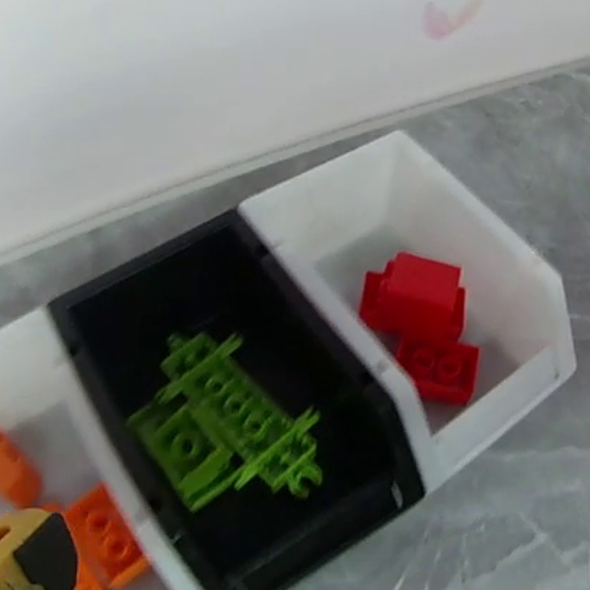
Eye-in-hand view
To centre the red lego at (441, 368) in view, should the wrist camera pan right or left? Right.
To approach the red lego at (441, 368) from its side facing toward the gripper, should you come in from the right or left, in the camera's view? Left.
